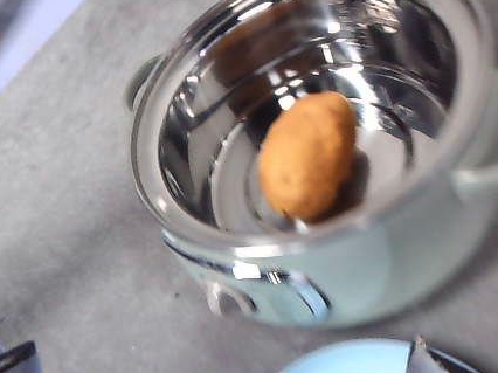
- what's the side-to-side gap from the fingers to the orange-brown potato
Report lengths in centimetres.
- 5.4 centimetres right
- How far ahead of the fingertips is the orange-brown potato, measured along the gripper's pointing direction, in centimetres?
- 23.8 centimetres
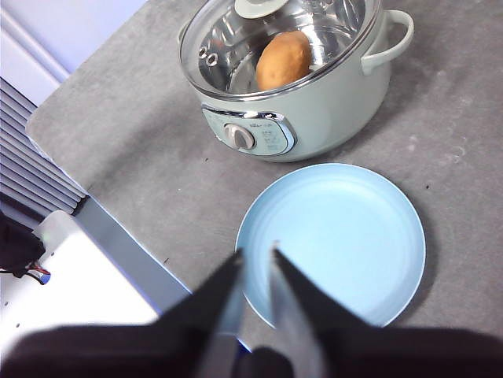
- what's the side-to-side gap from the fingers to the plate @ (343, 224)
Report lengths in centimetres.
- 9.7 centimetres right
- How far ahead of the fingertips is the orange-brown potato, measured along the gripper's pointing direction, in centimetres?
- 33.8 centimetres
